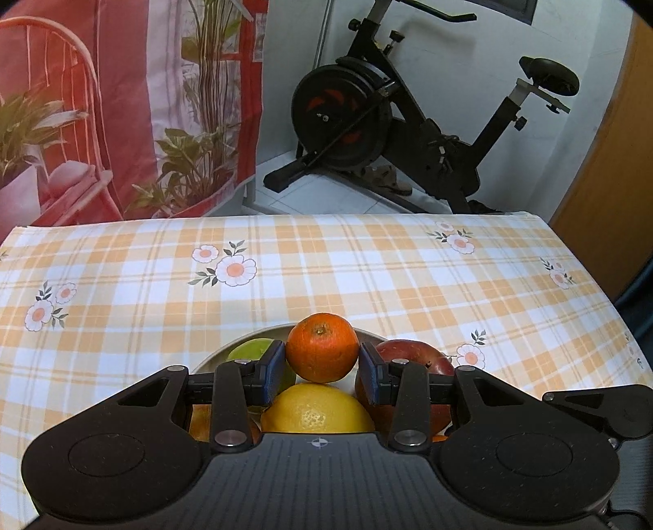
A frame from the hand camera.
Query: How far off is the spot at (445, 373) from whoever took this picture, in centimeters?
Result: 16.1 cm.
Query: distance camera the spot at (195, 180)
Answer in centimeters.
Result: Somewhere near 67.9 cm.
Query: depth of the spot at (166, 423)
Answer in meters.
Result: I'd say 0.061 m.
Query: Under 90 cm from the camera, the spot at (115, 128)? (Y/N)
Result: Y
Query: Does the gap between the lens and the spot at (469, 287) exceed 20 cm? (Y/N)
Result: Y
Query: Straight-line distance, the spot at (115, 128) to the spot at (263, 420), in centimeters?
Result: roughly 54.6 cm
